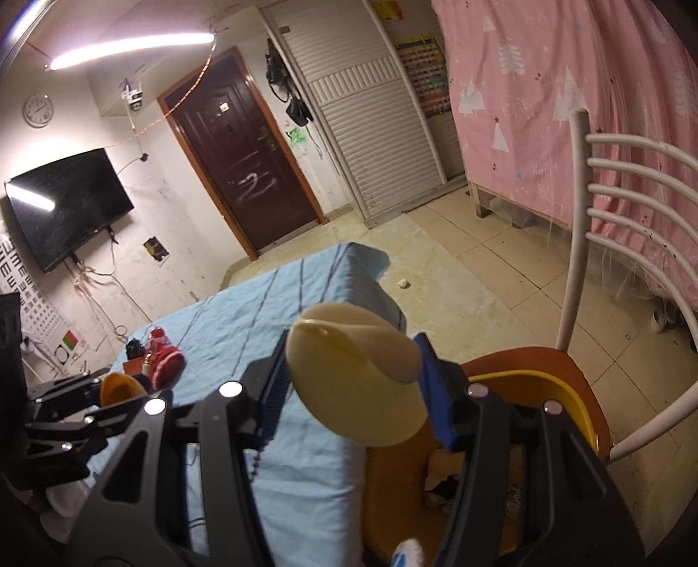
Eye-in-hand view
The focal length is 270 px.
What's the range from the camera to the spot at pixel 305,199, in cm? It's roughly 252.6 centimetres from the lens.
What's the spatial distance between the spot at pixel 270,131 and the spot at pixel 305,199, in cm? That's roughly 75.4 centimetres.
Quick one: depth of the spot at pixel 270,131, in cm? Around 214.5 centimetres.
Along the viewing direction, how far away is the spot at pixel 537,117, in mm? Estimated at 779 millimetres.
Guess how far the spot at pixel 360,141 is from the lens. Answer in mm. The spot at pixel 360,141 sits about 1769 millimetres away.
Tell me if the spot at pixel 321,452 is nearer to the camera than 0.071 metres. nope
